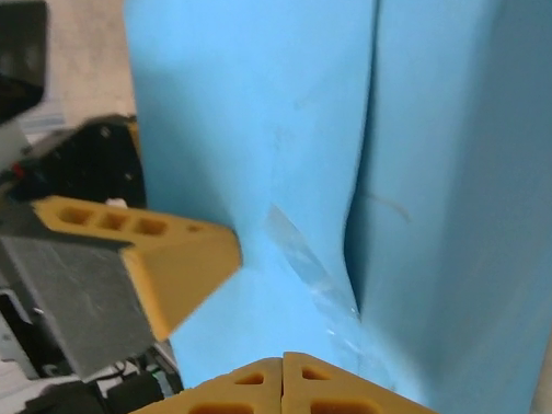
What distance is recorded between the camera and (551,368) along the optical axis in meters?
0.138

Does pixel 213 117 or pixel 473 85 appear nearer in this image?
pixel 473 85

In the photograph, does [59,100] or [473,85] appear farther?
[59,100]

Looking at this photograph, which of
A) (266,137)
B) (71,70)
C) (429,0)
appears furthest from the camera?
(71,70)

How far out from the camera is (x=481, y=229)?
0.279ft

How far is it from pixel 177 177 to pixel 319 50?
0.086 m

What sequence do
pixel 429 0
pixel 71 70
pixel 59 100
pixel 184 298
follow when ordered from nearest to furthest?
pixel 429 0 → pixel 184 298 → pixel 71 70 → pixel 59 100

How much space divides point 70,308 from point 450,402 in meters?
0.111

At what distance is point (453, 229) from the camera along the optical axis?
8.1 cm

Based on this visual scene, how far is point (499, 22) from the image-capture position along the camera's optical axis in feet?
0.225

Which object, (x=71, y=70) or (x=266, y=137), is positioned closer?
(x=266, y=137)

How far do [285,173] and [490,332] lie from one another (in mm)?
63

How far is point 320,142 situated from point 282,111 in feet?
0.052

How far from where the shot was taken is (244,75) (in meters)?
0.116

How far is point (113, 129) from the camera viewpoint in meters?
0.222

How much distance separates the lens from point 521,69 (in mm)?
77

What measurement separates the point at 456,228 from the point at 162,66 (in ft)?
0.371

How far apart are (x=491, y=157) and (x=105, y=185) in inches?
7.40

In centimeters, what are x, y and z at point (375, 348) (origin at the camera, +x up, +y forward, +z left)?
(-3.3, 9.8, -2.3)

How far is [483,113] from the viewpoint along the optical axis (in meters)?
0.074

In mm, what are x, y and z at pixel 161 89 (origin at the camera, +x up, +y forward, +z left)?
(42, 154, 40)

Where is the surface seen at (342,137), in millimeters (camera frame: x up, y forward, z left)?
(15, 91, -14)

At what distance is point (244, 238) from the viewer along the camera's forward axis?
140 millimetres
